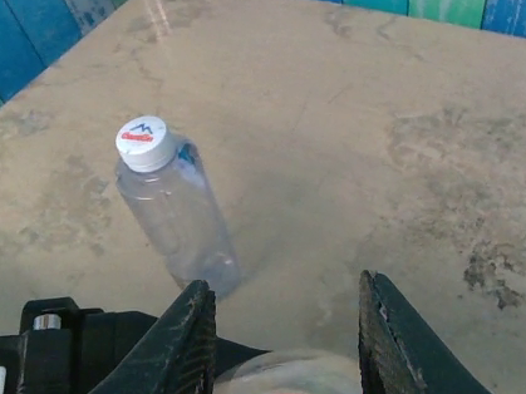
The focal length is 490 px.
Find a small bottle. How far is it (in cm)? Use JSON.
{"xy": [162, 182], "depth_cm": 29.8}
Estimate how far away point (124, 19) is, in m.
0.728
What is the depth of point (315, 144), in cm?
50.8
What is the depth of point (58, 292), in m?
0.435
